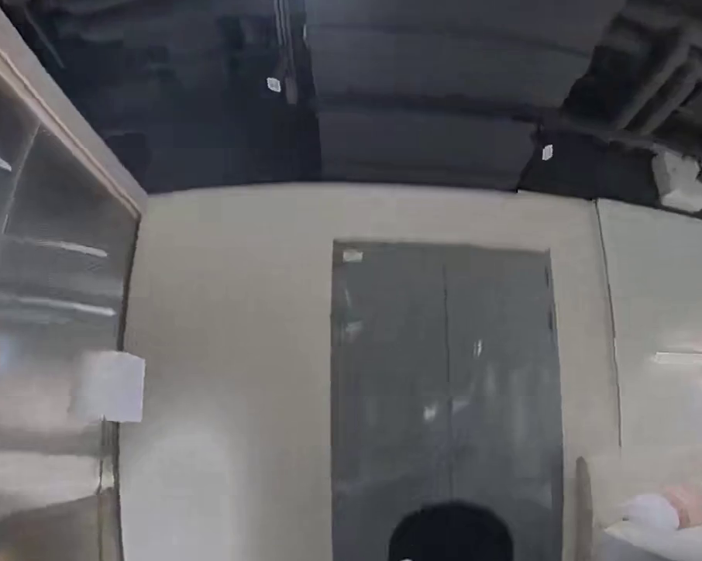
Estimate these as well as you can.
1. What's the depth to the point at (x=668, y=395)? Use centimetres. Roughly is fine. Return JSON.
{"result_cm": 245}
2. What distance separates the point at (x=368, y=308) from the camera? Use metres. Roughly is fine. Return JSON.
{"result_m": 2.71}
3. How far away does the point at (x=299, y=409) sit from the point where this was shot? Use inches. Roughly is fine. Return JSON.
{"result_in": 98}
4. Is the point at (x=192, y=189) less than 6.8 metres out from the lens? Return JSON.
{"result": true}
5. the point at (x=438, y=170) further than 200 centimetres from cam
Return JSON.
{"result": true}
